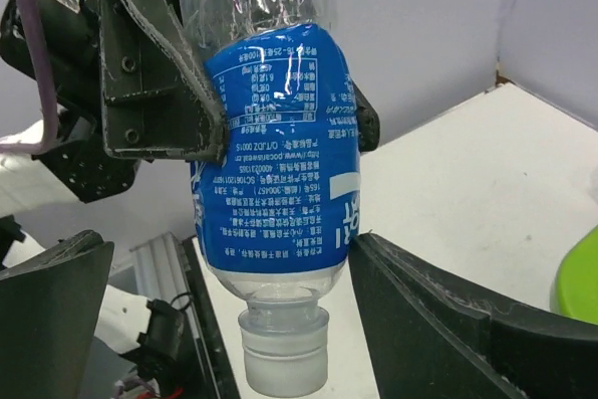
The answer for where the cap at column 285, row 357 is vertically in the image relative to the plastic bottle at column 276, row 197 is down.
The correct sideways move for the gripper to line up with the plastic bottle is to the right.
